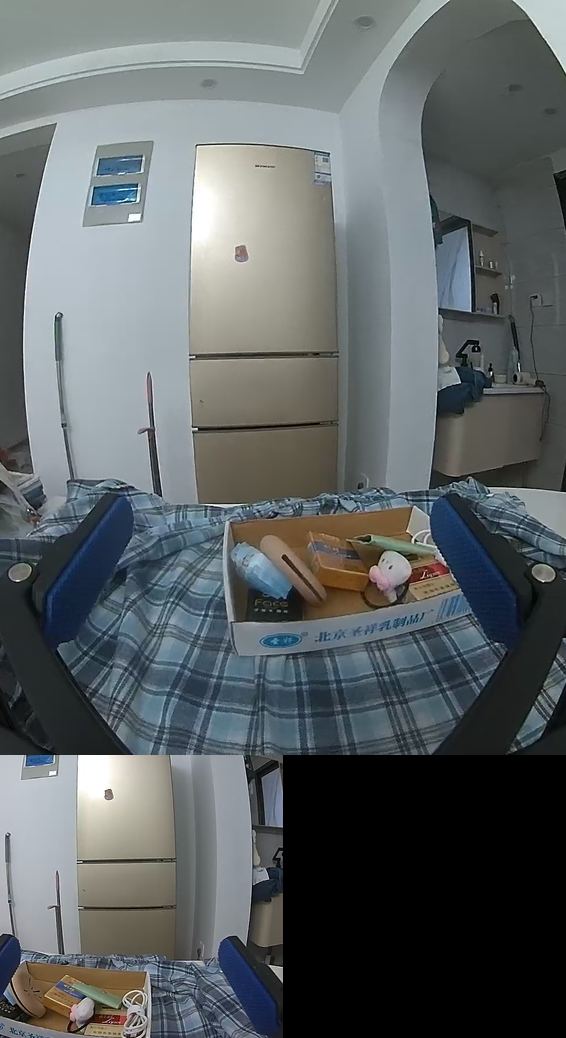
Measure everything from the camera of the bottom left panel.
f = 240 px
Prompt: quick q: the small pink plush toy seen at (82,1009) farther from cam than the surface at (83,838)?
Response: No

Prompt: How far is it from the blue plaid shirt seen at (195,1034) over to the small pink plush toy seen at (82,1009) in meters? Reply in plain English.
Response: I get 0.158 m.

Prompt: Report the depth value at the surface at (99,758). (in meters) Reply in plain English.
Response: 1.120 m, roughly.

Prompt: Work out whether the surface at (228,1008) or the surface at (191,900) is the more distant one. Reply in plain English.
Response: Farther: the surface at (191,900)

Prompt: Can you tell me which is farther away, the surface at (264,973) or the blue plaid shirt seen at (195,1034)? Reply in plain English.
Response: The blue plaid shirt seen at (195,1034) is further.

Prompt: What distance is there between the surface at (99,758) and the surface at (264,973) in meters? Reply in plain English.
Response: About 1.328 m, straight-line.

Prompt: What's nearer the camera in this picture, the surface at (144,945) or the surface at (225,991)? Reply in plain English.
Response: The surface at (225,991).

